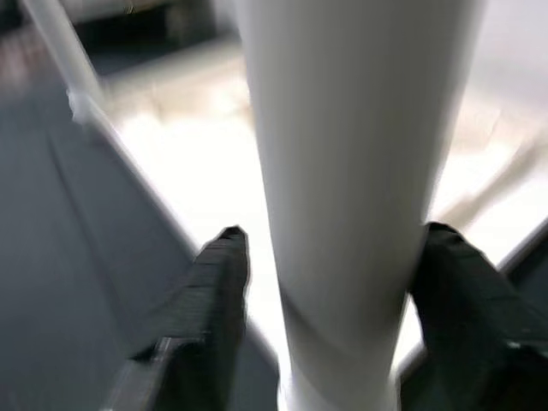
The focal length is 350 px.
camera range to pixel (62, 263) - 31 cm
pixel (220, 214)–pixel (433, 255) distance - 23 cm
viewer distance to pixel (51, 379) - 24 cm
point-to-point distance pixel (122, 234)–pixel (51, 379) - 13 cm
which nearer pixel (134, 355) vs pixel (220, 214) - pixel (134, 355)
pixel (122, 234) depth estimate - 33 cm
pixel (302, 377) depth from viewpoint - 10 cm
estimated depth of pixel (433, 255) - 8 cm
